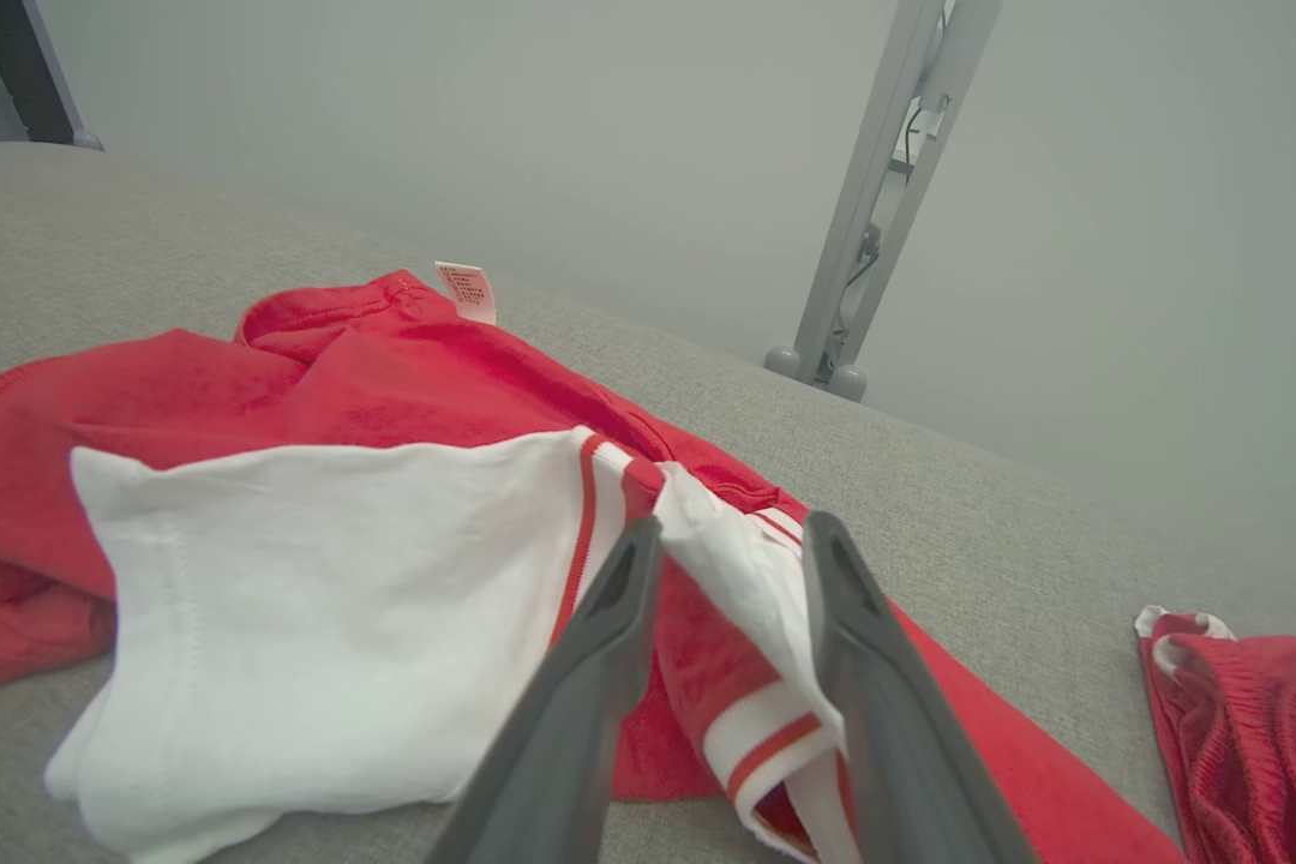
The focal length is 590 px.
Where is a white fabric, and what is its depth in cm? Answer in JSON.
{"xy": [343, 574], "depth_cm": 13.7}
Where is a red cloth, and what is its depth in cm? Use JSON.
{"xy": [354, 364], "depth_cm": 18.4}
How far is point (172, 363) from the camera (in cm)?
16.4
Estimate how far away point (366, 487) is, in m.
0.136
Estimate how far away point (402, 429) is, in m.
0.179
